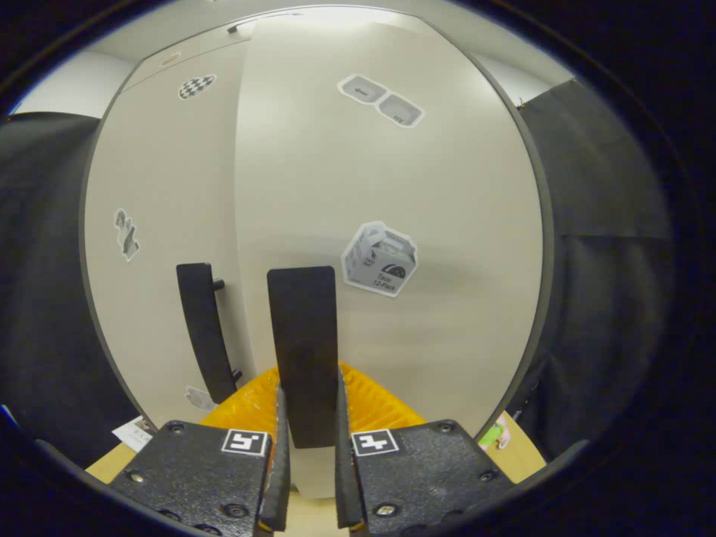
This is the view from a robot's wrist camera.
- How far away from the viewer does point (x=248, y=111) sit?
- 132 millimetres
- Tell me how far into the scene point (x=134, y=327) sits, measured from the camera.
- 169 millimetres
- In terms of distance from the camera, by what margin does point (x=418, y=209) exceed point (x=171, y=425)?
- 108 millimetres
- How far is point (x=147, y=212) from where the picture was taken?
- 155 millimetres
- Give me the depth of point (x=170, y=339).
- 175 millimetres
- Distance from camera to point (x=287, y=338): does it exceed 60 millimetres?
- Yes
